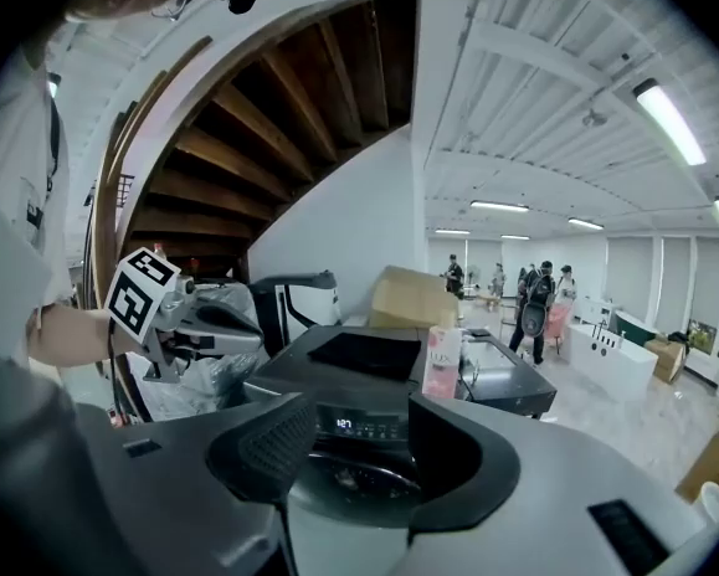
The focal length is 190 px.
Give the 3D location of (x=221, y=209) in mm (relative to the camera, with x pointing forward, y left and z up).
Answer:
(1147, 999, 582)

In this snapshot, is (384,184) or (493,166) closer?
(384,184)

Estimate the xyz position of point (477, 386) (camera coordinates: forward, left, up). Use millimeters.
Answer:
(790, -607, -504)

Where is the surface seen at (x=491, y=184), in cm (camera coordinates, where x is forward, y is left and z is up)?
(252.4, -216.6, 176.2)

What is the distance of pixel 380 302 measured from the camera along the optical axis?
1.159 meters

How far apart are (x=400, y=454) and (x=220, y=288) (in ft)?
2.905

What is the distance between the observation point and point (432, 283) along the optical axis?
1.432m

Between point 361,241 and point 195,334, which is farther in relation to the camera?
point 361,241

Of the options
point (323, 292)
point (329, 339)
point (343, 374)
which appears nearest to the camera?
point (343, 374)

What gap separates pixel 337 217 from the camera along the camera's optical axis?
1701 millimetres

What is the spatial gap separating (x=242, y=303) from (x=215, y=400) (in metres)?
0.453

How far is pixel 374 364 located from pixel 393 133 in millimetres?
1954

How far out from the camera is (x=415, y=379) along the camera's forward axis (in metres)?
0.458

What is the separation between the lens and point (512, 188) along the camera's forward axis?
245.1cm

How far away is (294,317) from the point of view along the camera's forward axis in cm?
130.6

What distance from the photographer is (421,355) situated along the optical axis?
1.902ft

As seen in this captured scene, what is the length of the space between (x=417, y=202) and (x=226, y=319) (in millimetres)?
1889

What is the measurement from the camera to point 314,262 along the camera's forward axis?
1.815 metres

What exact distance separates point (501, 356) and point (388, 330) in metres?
0.909

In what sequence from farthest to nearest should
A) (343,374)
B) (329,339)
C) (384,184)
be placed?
1. (384,184)
2. (329,339)
3. (343,374)

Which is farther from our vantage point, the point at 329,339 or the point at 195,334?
the point at 329,339

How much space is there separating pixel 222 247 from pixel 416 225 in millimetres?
1895

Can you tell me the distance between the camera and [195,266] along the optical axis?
1.242 m
